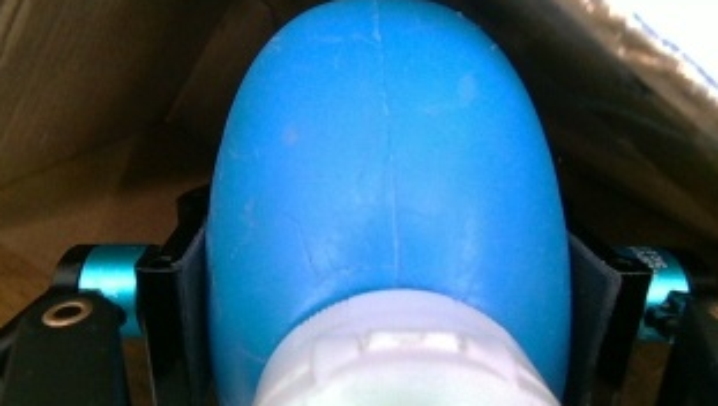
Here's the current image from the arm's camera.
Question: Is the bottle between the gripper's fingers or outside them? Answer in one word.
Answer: Between

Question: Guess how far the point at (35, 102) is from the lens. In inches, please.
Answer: approx. 3.8 in

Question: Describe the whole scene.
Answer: A rounded blue plastic bottle with a white cap sits between two black gripper fingers with shiny teal parts. Brown surfaces that look like cardboard are around it, and some shiny, crinkled plastic is at the upper right.

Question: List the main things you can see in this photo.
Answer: Blue bottle, white cap, gripper fingers, brown surfaces, shiny plastic

